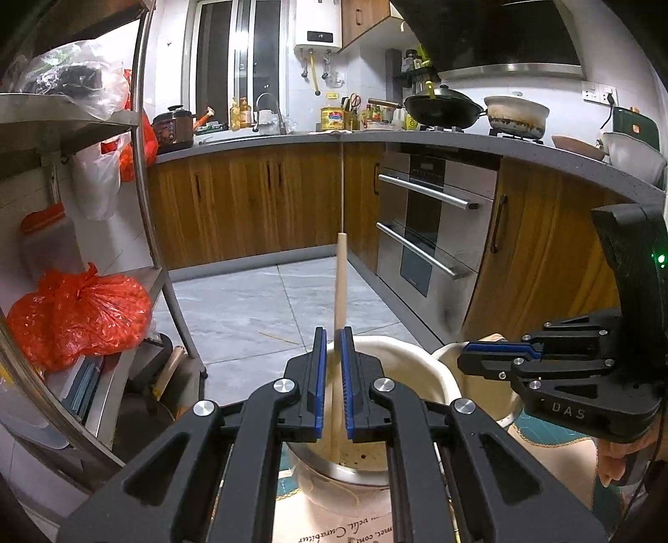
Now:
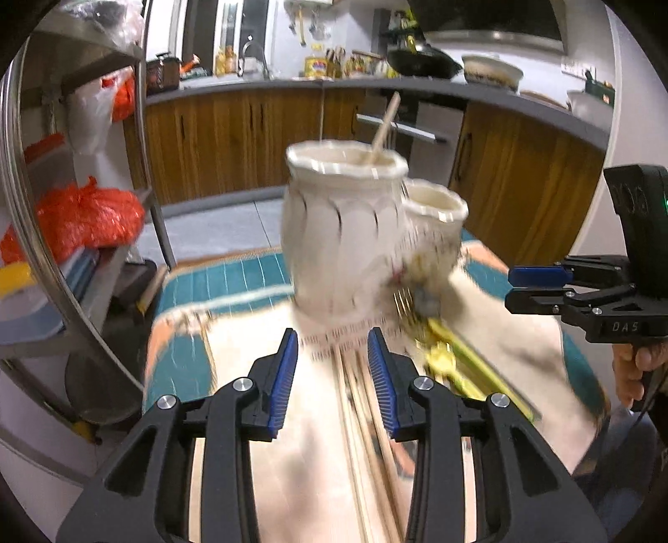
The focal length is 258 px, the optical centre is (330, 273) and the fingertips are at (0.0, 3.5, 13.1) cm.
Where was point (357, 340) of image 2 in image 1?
[377, 533]
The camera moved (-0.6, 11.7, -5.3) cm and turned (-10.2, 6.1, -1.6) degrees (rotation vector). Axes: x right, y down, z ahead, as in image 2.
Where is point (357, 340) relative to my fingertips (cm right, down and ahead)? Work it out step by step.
In image 1: (377, 533)
Lens distortion: too large to triangulate
Depth ≈ 20.5 cm
Right of the camera = (x - centre x) · depth / focal length = (357 - 330) · 20.5 / 258 = 2.1 cm
Down from the camera = (y - centre y) · depth / focal length = (340 - 273) · 20.5 / 258 = 5.3 cm
From the fingertips = (right, down, depth) - fingertips = (2.1, 5.3, 20.5) - (0.0, 3.5, 13.1) = (2.1, 1.8, 7.4) cm
Would the fingertips close on that exact spot? no
